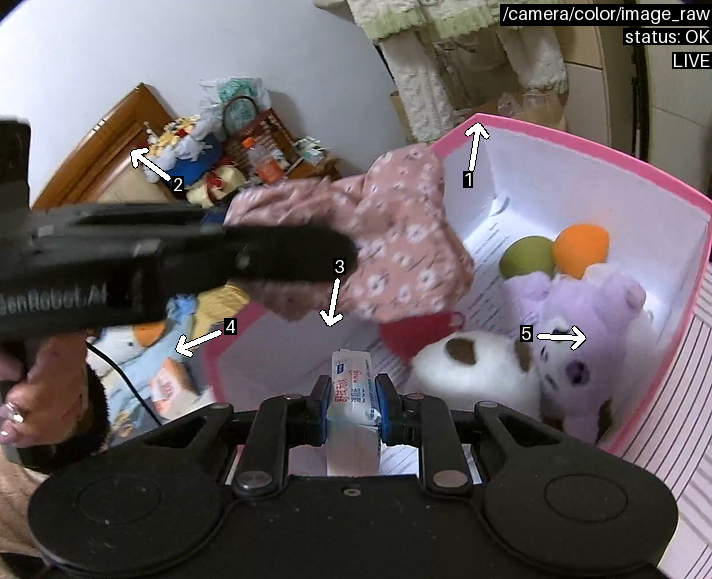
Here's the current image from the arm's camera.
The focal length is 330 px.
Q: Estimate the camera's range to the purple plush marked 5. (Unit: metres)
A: Close to 0.133m.
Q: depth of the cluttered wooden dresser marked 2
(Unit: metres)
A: 0.828m, roughly.
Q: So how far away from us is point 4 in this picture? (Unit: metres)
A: 0.797m from the camera.
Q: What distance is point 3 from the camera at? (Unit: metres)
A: Estimated at 0.259m.
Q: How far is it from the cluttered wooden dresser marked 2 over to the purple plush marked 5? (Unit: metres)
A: Approximately 1.207m.
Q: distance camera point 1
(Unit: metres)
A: Point 1 sits about 0.232m away.
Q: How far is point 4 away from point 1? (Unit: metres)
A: Around 0.843m.
